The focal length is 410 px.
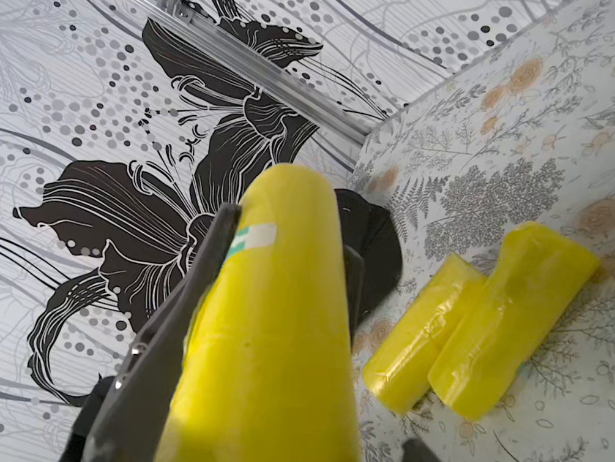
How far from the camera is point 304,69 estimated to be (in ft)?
2.450

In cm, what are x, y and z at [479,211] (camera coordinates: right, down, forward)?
(17.0, -1.9, 43.7)

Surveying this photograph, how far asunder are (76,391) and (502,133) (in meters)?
0.647

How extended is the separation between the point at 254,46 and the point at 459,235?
1.631 ft

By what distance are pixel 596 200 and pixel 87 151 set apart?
0.646 meters

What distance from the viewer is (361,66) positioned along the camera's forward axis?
69.4cm

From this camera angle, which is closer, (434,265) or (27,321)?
(434,265)

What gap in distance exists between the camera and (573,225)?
339 mm

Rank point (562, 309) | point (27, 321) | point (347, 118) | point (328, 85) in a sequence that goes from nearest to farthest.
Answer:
1. point (562, 309)
2. point (27, 321)
3. point (328, 85)
4. point (347, 118)

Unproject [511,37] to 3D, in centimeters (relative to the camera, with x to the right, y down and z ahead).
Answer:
(24.2, -21.7, 52.3)

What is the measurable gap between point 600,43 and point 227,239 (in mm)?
416

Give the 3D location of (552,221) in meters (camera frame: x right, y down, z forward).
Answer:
(0.195, -0.007, 0.356)

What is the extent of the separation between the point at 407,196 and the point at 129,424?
0.499 m

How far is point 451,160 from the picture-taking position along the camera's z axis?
516 mm

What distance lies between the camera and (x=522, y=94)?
45.5 centimetres

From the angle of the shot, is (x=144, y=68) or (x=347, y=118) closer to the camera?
(x=144, y=68)

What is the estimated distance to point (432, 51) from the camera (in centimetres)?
61.8

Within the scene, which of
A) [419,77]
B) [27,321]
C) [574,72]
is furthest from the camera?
[419,77]

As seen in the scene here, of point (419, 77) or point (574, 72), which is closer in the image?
point (574, 72)

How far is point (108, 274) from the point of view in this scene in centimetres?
61.8

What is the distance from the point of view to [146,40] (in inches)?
27.13

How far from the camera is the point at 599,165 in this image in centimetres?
34.2

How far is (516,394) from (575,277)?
0.295ft
